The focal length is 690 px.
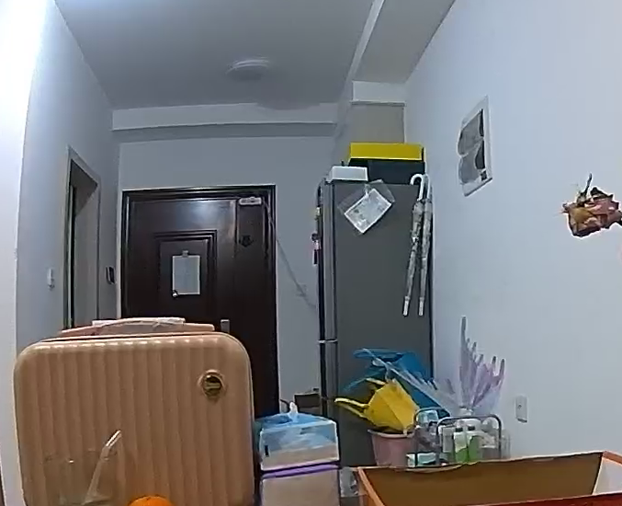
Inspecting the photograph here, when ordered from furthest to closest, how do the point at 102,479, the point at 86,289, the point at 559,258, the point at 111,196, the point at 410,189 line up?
the point at 111,196 > the point at 86,289 > the point at 410,189 > the point at 559,258 > the point at 102,479

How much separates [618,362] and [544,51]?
41.64 inches

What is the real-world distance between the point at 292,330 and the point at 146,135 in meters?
1.880

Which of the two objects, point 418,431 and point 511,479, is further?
point 418,431

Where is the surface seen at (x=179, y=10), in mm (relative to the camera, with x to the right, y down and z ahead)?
(-741, -1325, 3545)

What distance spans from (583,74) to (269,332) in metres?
3.629

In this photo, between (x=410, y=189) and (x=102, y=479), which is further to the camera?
(x=410, y=189)

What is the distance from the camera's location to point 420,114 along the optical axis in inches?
149.81

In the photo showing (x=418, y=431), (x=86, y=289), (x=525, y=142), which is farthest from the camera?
(x=86, y=289)

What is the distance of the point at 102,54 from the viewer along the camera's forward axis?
158.45 inches

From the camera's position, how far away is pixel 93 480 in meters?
0.755

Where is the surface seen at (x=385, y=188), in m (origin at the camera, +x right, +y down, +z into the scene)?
(0.377, -0.338, 3.551)

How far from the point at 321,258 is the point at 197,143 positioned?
2.055 meters

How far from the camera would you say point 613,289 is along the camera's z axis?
163.0cm

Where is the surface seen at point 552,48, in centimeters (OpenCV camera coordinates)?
(72.5, -67.0, 201.5)

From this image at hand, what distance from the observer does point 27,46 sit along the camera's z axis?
3046 millimetres

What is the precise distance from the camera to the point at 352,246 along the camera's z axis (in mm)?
3502

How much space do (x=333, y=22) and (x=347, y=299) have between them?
1563 mm

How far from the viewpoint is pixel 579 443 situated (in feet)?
5.821

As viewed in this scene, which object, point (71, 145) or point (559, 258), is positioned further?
point (71, 145)

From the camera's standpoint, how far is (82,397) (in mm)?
797

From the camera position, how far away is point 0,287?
287.1 cm

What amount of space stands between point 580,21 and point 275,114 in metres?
3.459
